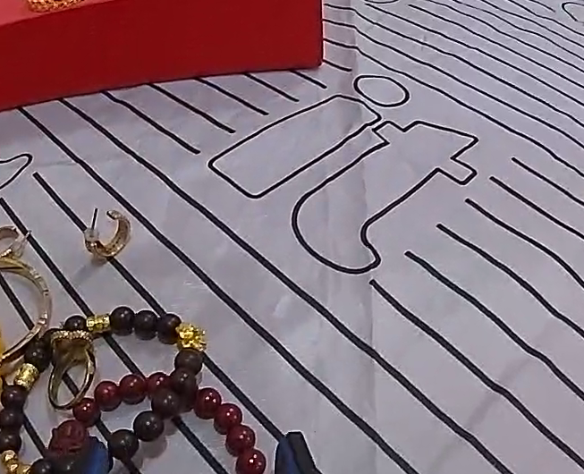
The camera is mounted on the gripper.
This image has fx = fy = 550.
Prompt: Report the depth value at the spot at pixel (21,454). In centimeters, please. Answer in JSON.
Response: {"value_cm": 13.8}

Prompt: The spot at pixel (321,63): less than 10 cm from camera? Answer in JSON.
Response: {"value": false}

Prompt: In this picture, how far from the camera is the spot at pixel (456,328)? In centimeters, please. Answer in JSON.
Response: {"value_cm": 16.5}

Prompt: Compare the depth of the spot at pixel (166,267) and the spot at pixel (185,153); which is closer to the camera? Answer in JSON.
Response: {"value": "spot at pixel (166,267)"}

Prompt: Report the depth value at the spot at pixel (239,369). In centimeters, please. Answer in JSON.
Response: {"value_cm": 15.8}

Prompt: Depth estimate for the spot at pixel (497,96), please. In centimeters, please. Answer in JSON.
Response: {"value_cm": 25.3}

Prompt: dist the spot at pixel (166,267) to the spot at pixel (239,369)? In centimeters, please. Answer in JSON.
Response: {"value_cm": 4.8}

